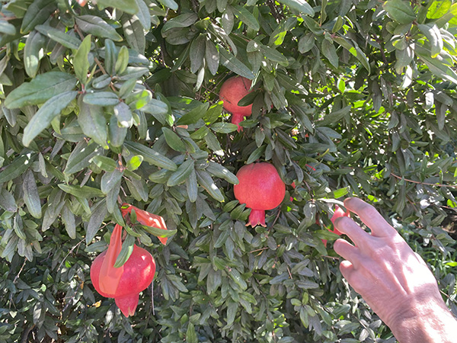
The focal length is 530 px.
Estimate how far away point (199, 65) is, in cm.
72.9
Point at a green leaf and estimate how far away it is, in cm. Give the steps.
Location: (40, 89)
Opposite edges: (4, 103), (74, 76)
Span in pixels = √((74 - 4)² + (103 - 76)²) = 75 px
True span ≈ 7.2 cm
Distance = focal length · true span / span in pixels = 530 · 7.2 / 75 = 50.9 cm
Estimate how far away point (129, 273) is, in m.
0.709
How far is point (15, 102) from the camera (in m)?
0.499
